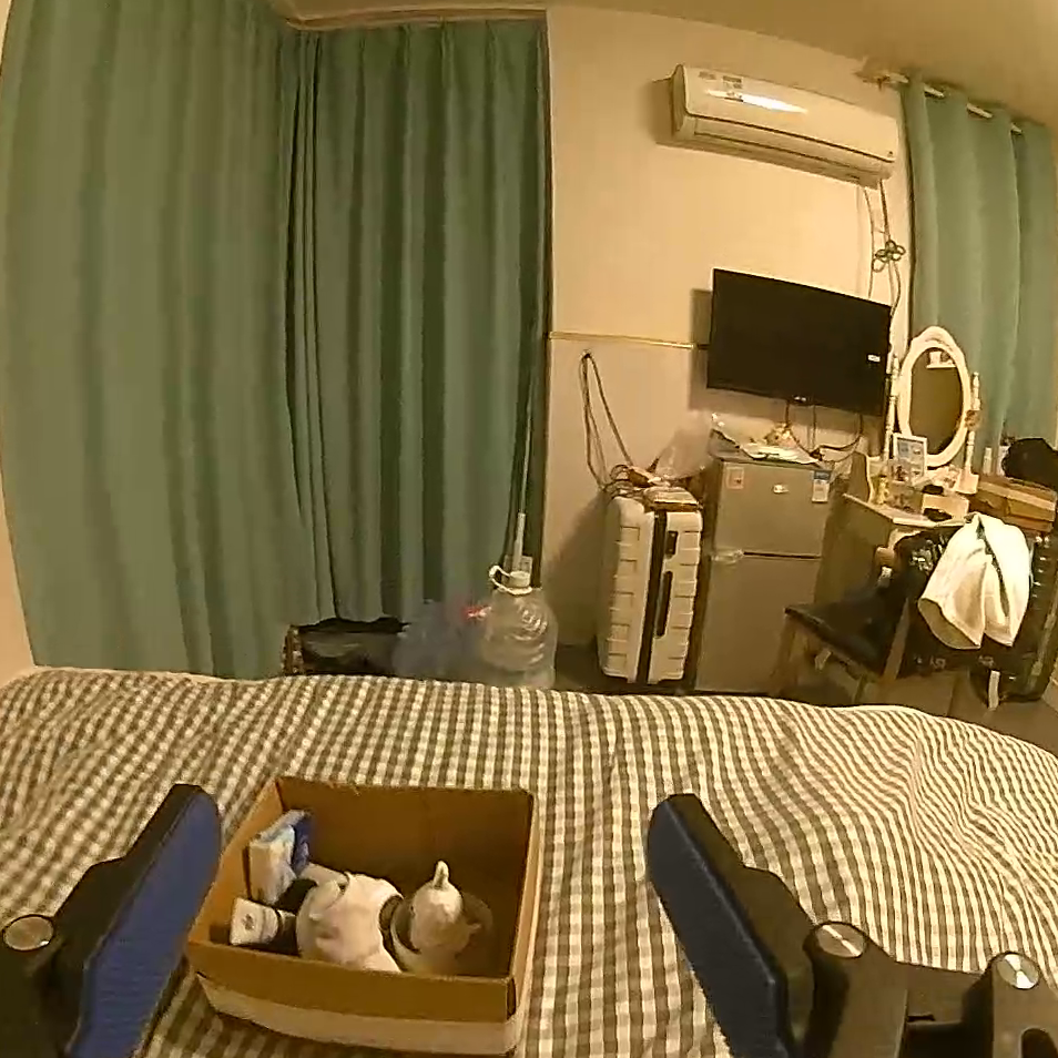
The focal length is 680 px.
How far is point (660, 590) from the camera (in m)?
2.091
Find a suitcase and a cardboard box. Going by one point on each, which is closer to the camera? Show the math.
Suitcase: at (643, 608), depth ≈ 213.2 cm
Cardboard box: at (396, 833), depth ≈ 54.7 cm
Depths: 54.7 < 213.2
Closer to the camera: cardboard box
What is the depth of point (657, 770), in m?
0.669
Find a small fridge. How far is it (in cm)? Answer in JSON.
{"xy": [766, 508], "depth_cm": 198.5}
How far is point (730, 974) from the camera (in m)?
0.083
